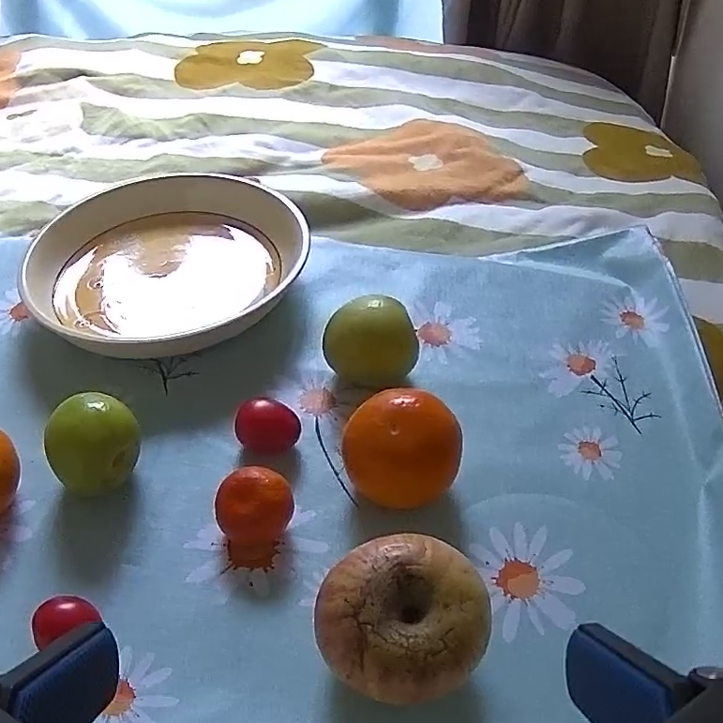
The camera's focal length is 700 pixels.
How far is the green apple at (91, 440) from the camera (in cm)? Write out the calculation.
True size ≈ 5.2 cm
Edge pixels: (91, 392), (91, 494)
Size in the image = 494 - 392 = 102 px
Distance = focal length × true size / size in the image = 700 × 5.2 / 102 = 35.7 cm
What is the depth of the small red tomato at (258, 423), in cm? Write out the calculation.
True size ≈ 3.6 cm
Edge pixels: (236, 417), (299, 435)
Size in the image = √((299 - 236)² + (435 - 417)²) = 66 px
Distance = focal length × true size / size in the image = 700 × 3.6 / 66 = 38.2 cm
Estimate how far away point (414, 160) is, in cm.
93.5
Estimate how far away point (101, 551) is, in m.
0.34
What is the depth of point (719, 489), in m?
0.36
